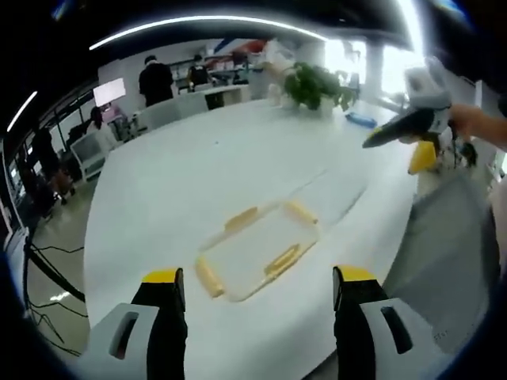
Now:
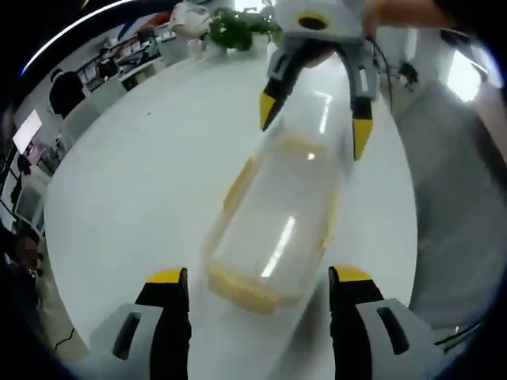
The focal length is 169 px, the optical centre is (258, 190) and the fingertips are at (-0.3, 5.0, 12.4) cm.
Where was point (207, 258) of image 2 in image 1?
[200, 253]
